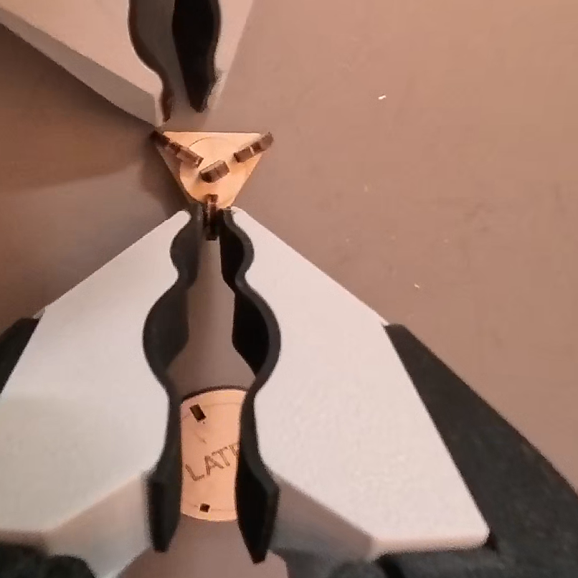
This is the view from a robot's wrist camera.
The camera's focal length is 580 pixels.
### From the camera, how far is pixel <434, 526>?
~2.7 inches

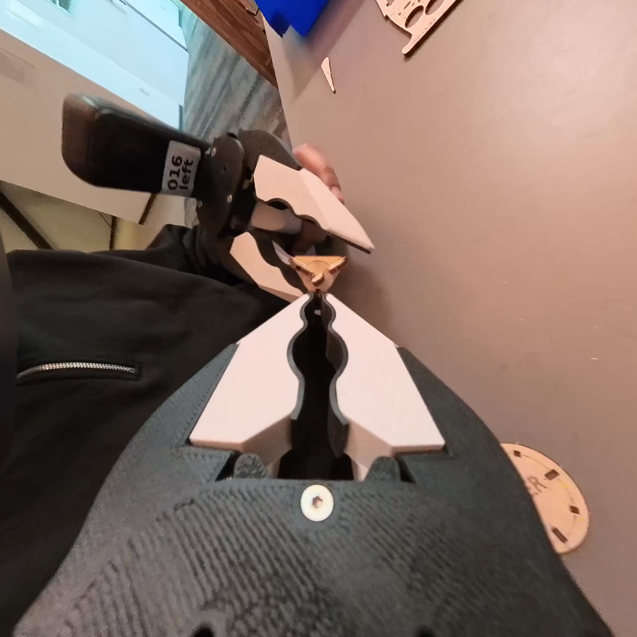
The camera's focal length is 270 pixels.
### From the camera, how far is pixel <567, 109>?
~6.3 inches

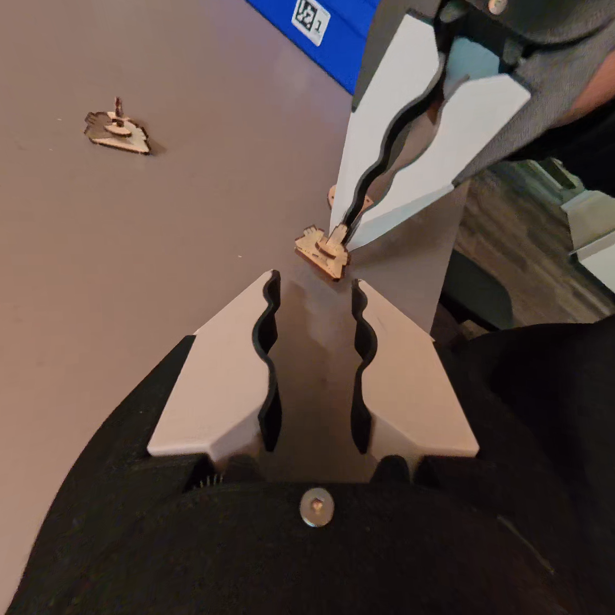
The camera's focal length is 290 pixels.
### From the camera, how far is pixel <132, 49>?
~9.0 inches

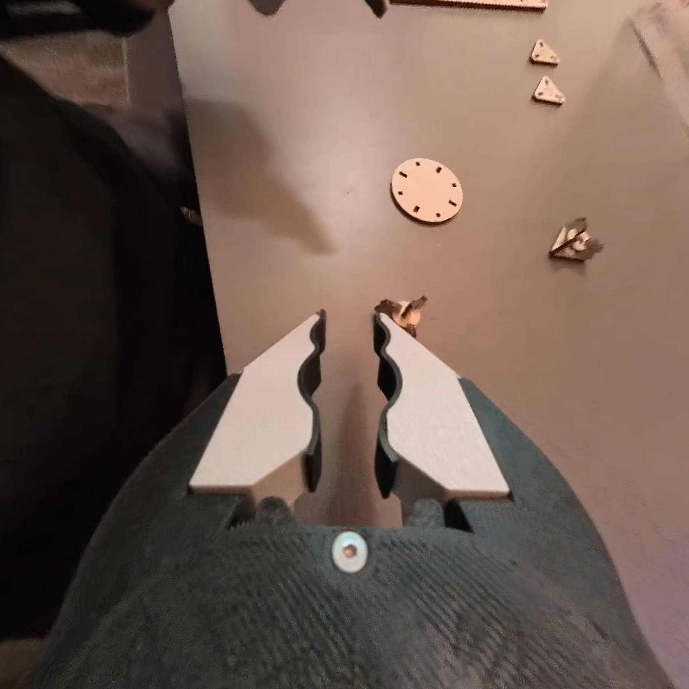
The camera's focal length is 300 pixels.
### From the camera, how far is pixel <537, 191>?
~9.1 inches

